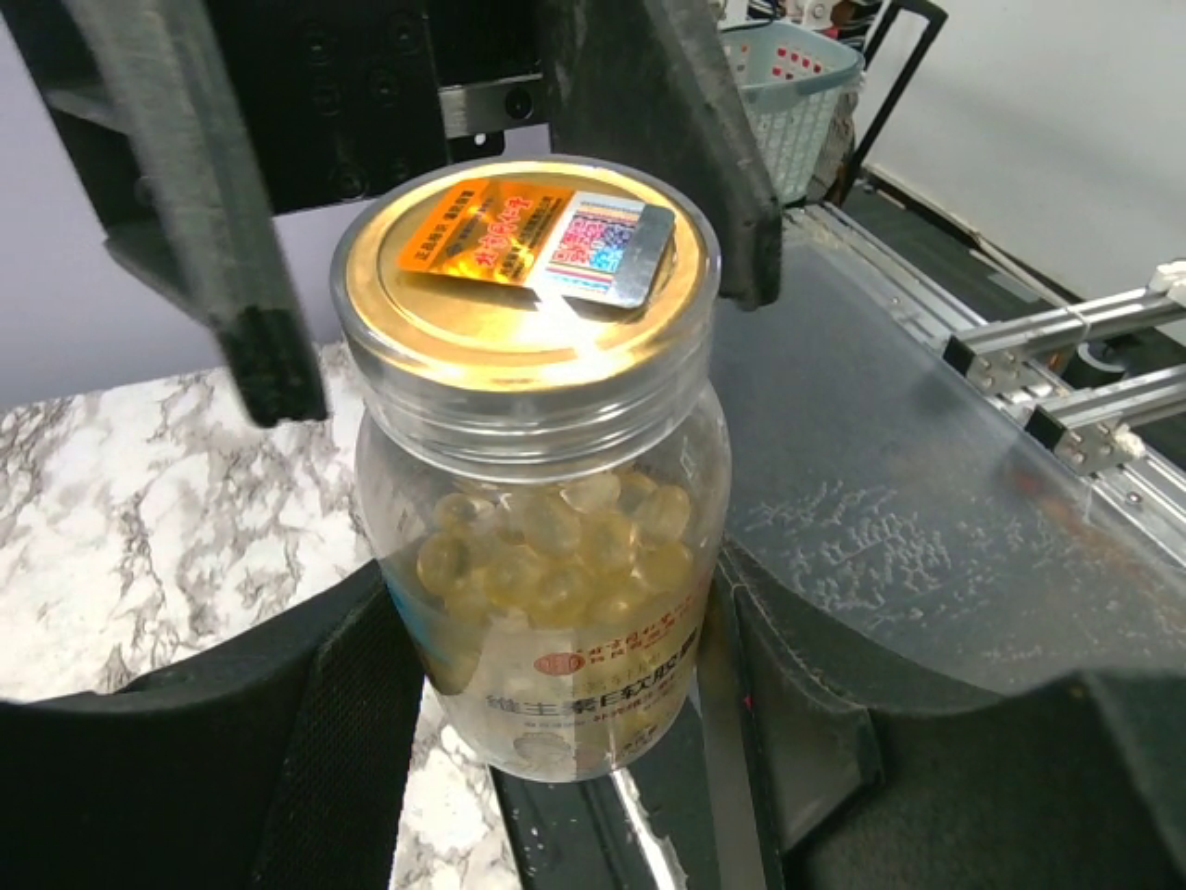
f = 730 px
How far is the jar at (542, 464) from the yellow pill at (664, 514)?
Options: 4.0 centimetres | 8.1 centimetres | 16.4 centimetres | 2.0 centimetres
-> 2.0 centimetres
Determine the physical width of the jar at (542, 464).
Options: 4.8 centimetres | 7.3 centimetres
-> 4.8 centimetres
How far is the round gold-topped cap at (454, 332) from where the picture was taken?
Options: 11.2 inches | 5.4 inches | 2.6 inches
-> 2.6 inches
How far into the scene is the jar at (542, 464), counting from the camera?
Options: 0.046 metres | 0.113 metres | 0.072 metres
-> 0.072 metres
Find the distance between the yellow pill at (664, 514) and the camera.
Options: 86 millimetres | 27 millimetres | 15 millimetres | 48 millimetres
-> 86 millimetres
